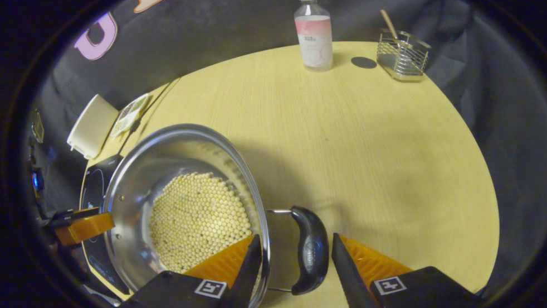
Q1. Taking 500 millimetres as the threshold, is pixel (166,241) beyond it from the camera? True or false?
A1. False.

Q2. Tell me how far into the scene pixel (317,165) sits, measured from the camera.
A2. Approximately 215 millimetres.

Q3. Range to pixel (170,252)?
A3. Approximately 191 millimetres.

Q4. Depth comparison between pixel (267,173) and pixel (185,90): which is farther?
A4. Pixel (185,90).

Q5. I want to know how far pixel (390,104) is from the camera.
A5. Approximately 239 millimetres.

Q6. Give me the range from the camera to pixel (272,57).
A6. Approximately 394 millimetres.

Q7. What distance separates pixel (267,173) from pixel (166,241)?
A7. Approximately 195 millimetres.

